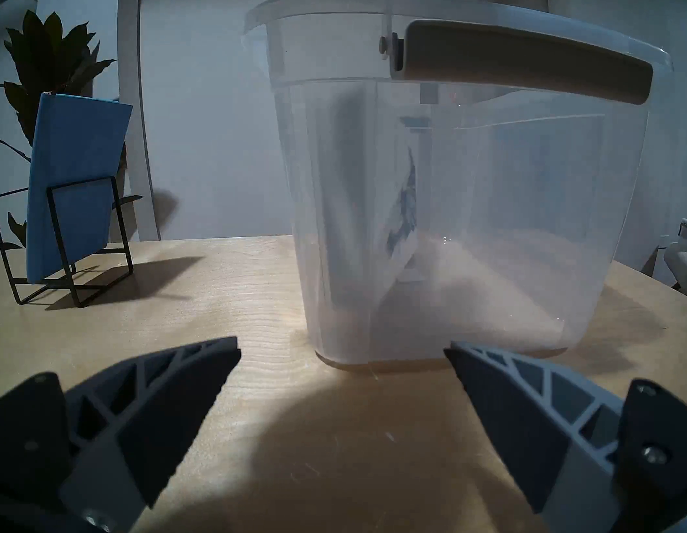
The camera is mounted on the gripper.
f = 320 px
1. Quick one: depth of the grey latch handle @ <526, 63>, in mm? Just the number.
123
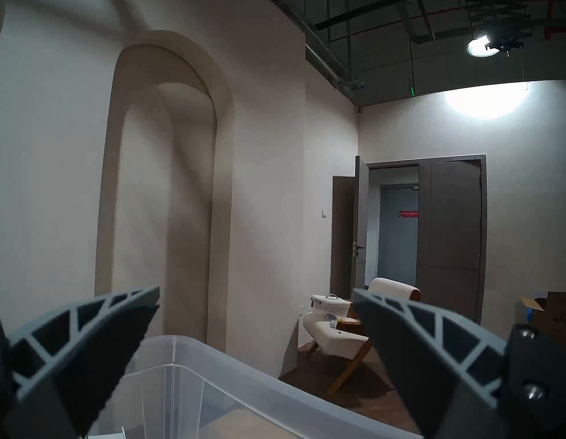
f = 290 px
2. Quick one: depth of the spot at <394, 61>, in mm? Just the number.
4798
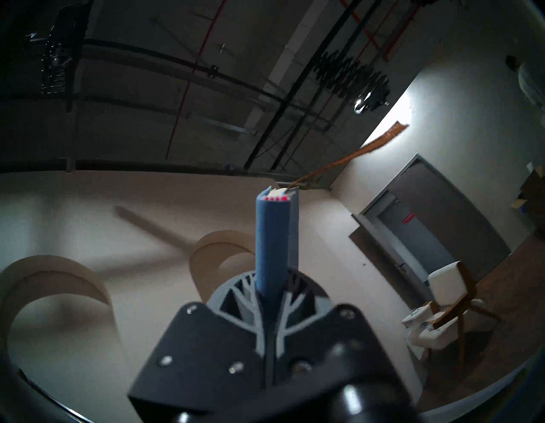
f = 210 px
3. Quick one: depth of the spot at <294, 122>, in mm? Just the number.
4047
